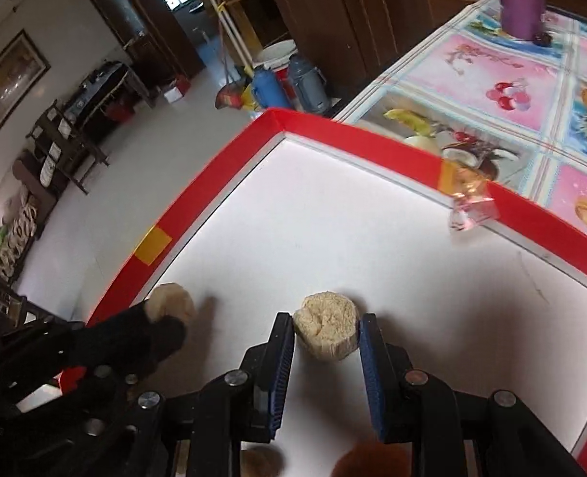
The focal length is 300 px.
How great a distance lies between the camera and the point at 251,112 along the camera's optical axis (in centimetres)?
177.3

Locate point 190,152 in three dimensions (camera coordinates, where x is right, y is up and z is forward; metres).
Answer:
(-0.684, 0.565, 1.819)

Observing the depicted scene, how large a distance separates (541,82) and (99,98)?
348.4 centimetres

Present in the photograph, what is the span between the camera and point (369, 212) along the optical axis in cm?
15.4

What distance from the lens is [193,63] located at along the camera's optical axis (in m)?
2.78

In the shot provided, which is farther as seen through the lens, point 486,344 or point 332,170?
point 332,170

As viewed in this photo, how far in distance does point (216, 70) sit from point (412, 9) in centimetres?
226.8

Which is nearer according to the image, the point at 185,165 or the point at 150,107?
the point at 185,165

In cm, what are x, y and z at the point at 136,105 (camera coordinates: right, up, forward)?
(-200.5, 164.8, 308.6)

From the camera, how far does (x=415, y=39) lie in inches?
39.97

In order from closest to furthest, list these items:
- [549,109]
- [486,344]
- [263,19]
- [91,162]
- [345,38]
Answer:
[486,344] < [549,109] < [345,38] < [263,19] < [91,162]

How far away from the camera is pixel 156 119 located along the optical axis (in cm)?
254.3

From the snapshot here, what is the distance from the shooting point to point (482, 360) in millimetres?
98

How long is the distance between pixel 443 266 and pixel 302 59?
1.43m

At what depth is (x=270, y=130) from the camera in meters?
0.20

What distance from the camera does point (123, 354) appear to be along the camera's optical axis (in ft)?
0.32

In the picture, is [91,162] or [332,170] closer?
[332,170]

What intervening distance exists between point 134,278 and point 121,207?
2.08m

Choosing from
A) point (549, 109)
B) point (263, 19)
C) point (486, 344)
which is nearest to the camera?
point (486, 344)

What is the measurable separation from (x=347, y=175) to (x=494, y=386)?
137 millimetres

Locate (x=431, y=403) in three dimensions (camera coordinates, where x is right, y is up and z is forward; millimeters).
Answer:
(33, -41, 60)

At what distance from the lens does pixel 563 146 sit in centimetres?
13.1

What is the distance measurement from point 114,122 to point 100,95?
0.79 metres
